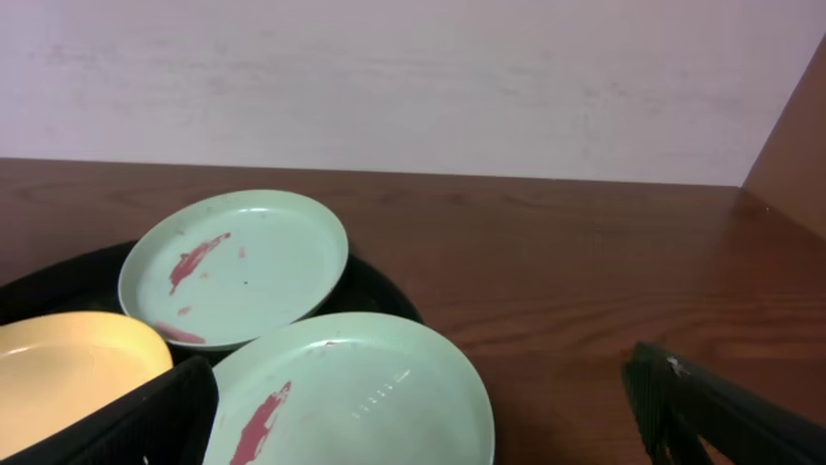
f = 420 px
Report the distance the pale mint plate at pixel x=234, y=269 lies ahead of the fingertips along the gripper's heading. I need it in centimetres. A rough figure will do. 24 centimetres
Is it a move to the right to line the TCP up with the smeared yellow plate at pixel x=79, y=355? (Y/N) N
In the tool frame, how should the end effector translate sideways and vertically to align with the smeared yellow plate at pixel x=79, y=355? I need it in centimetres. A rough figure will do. left 23 centimetres and down 13 centimetres
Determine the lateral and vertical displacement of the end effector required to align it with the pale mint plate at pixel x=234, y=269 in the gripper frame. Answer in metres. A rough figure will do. left 0.15 metres and down 0.11 metres
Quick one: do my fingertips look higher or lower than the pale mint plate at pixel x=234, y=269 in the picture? lower
